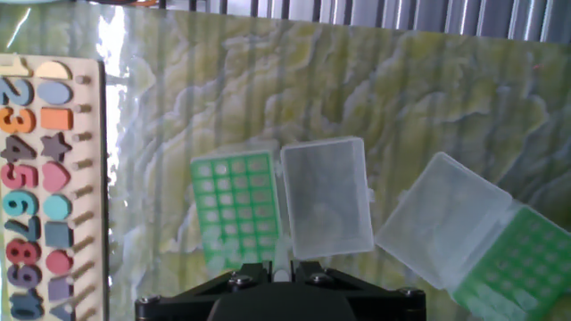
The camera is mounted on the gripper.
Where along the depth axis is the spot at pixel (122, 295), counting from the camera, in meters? 0.600 m
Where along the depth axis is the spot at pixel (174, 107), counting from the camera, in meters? 0.547 m
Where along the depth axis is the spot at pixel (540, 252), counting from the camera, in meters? 0.413 m
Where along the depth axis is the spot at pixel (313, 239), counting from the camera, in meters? 0.567 m
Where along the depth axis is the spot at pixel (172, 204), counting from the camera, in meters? 0.571 m
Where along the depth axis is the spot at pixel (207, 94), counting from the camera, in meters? 0.541 m
